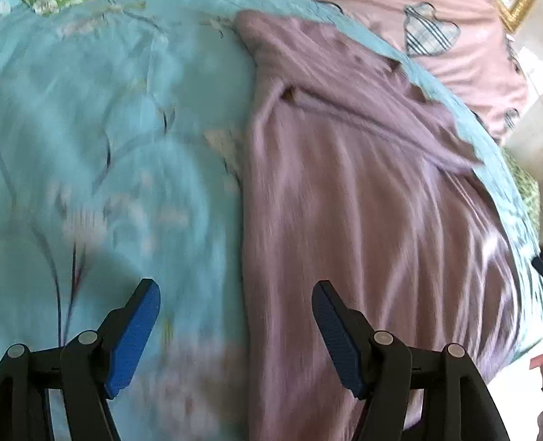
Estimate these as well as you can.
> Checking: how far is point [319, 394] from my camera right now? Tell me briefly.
Around 136mm.
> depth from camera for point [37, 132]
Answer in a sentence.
Its depth is about 122mm.
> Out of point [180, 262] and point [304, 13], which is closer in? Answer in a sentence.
Point [180, 262] is in front.
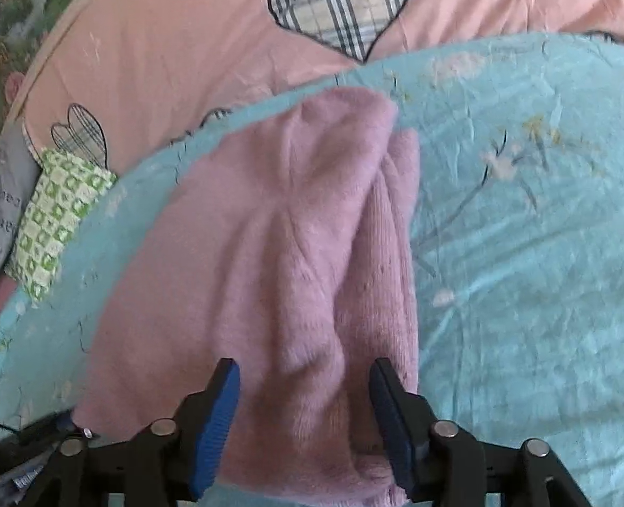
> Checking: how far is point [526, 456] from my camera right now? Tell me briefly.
Around 56mm.
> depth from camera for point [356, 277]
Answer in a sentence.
Its depth is about 150mm.
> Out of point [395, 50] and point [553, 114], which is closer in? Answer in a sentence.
Point [553, 114] is in front.
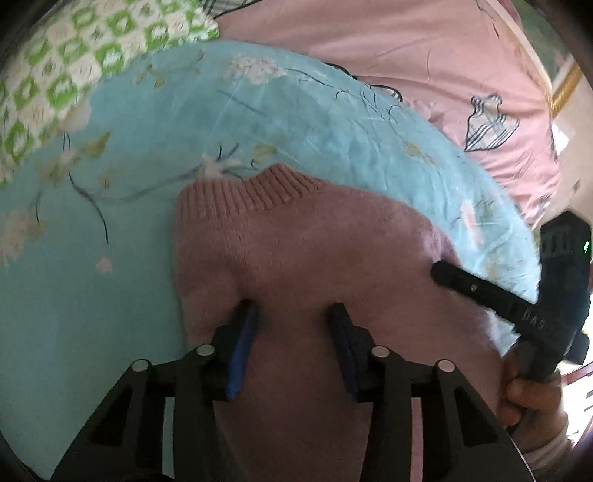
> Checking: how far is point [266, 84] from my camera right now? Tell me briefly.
Around 209mm.
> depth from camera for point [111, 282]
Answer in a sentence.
Its depth is about 100mm.
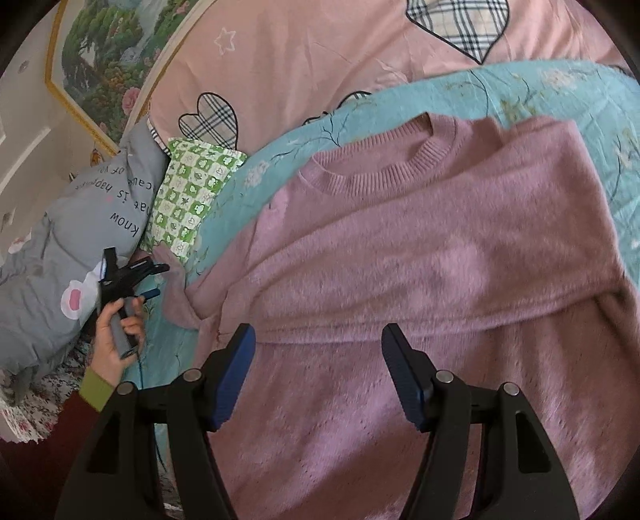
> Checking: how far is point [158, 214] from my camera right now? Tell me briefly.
Around 558mm.
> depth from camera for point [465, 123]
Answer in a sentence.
Its depth is about 209mm.
